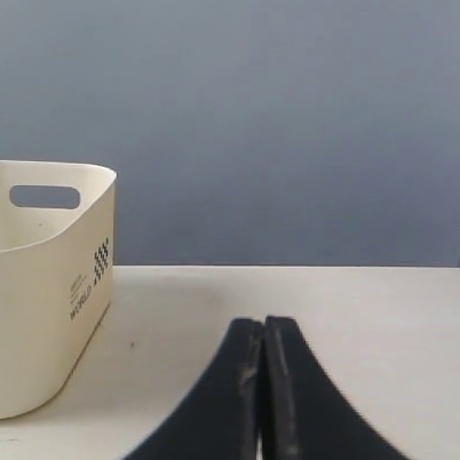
Q: In the photo, do the fingertips sit to the right or to the left of the cream bin at (7, 301)?
A: right
Q: gripper goes 20 inches forward, fingertips past the cream bin at (7, 301)?
A: yep
